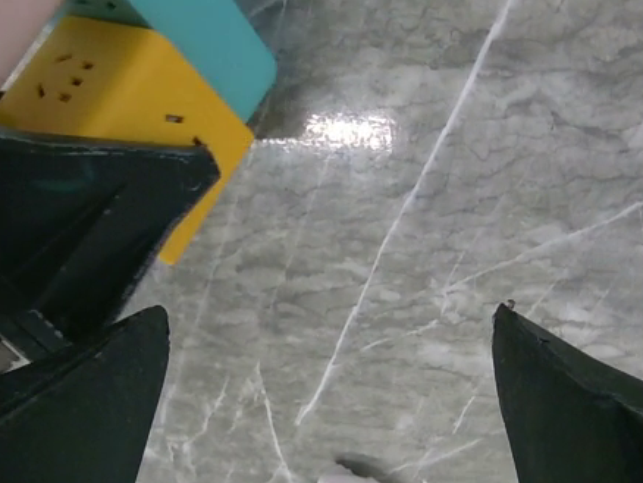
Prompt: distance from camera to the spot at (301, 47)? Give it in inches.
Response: 9.4

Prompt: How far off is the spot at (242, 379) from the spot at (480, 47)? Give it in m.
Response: 0.225

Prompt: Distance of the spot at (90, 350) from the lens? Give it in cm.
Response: 11.4

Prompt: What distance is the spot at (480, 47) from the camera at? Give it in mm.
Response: 217

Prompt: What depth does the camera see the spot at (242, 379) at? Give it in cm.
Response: 34.1

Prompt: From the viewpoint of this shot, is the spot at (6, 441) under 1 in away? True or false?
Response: false

